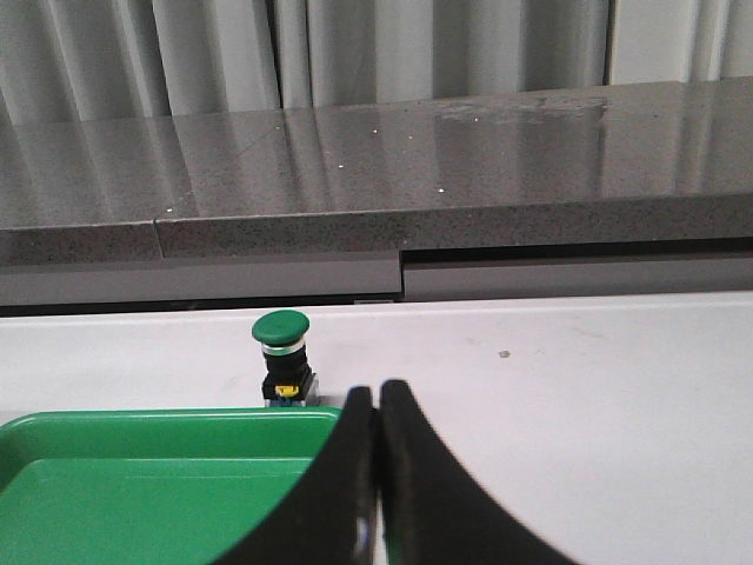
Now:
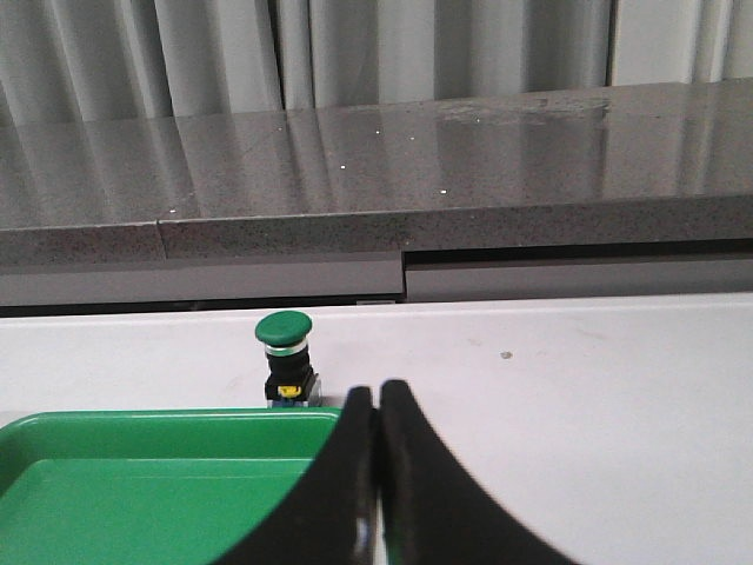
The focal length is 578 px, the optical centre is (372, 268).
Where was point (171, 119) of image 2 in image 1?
[169, 118]
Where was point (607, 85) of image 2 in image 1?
[605, 84]
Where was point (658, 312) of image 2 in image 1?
[656, 311]
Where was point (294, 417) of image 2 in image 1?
[292, 416]
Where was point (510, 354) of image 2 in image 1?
[508, 354]
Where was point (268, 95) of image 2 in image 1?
[266, 94]
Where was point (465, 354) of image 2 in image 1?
[463, 353]
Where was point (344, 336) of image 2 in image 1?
[341, 335]
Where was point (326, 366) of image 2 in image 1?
[324, 366]
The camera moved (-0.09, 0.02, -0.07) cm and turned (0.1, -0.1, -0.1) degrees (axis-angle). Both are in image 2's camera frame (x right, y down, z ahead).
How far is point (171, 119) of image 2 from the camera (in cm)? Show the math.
Same point in image 1: (169, 118)
Lens distortion: small
With the camera's turn undone = (169, 118) rotated by (-0.1, 0.1, 0.1) degrees = (170, 119)
Parallax in x = 170 - 171 = -1 px, too small to triangulate
Depth by eye ≈ 105.4 cm
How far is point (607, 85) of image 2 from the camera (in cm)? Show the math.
Same point in image 1: (605, 84)
Lens distortion: small
With the camera's turn undone = (605, 84) rotated by (-0.1, 0.1, 0.1) degrees = (606, 85)
Parallax in x = 606 - 607 = -1 px, too small to triangulate
Depth by eye ≈ 102.0 cm
